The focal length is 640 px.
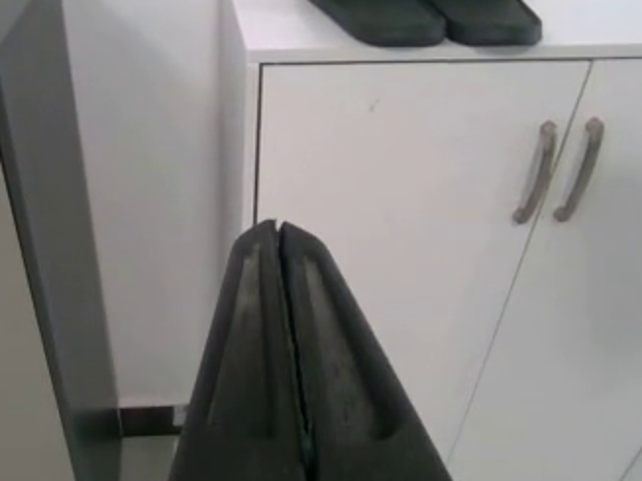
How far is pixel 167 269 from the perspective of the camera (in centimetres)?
90.4

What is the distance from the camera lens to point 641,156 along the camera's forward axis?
550 millimetres

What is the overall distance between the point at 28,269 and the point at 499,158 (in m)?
0.40

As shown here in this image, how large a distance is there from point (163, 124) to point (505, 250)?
418mm

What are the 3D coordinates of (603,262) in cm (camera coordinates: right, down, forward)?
(25.6, 2.1, 63.1)

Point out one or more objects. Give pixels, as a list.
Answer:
- door handles [584,173]
- white cabinet [405,264]

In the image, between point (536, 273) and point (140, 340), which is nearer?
point (536, 273)

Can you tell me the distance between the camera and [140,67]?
0.72 metres

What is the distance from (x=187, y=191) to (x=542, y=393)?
487mm

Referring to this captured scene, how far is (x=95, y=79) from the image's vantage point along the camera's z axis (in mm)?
718

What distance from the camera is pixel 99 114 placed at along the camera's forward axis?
74.4cm

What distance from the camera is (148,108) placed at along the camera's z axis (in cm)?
75.2

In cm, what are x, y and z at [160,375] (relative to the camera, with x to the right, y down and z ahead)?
(-26.0, 21.9, 100.3)

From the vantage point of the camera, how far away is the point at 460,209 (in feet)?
1.86

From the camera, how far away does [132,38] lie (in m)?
0.70

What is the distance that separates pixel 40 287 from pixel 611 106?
1.579 feet
